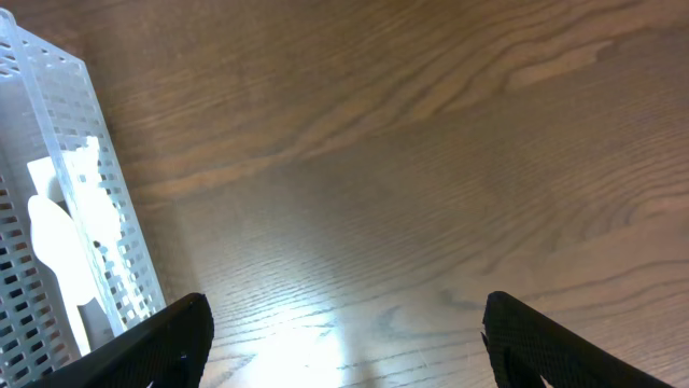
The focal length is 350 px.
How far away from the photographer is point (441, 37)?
0.349 metres

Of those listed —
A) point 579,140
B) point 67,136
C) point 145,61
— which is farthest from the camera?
point 579,140

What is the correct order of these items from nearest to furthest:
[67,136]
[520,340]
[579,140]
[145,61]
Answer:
1. [520,340]
2. [67,136]
3. [145,61]
4. [579,140]

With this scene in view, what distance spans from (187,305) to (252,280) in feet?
0.970

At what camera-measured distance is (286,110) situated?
351 mm

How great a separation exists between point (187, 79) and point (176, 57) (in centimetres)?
2.3

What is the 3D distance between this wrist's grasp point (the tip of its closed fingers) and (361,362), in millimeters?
322

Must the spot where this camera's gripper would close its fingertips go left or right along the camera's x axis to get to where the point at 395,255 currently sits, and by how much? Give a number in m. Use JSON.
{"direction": "right", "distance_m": 0.057}

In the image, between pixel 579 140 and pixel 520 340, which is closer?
pixel 520 340

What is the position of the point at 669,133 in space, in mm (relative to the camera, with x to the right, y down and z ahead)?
(347, -63, 367)

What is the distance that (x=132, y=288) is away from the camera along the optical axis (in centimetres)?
31.6

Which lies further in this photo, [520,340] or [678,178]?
[678,178]

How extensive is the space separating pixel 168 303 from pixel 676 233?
55.2 centimetres

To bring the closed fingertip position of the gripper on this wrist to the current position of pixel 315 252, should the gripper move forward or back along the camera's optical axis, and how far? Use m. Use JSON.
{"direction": "forward", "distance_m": 0.271}

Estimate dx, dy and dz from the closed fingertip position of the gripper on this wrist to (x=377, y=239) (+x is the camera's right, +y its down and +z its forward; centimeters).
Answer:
(3.8, 1.5, 27.2)

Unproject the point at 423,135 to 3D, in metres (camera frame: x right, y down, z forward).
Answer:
(0.084, -0.059, 0.358)

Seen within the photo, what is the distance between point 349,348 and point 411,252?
0.124 meters

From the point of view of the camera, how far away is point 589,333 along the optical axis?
385mm

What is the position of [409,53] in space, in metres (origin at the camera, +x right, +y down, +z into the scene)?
(0.069, -0.139, 0.350)

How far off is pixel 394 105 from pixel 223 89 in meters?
0.172

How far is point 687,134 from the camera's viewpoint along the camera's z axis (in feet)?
1.205

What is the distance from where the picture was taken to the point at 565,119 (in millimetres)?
361

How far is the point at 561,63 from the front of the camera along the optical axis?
0.356 meters

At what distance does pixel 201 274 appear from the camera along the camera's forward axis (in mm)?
363

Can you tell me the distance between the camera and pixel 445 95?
1.164 ft

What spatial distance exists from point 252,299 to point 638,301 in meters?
0.424

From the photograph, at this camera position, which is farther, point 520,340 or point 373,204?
point 373,204
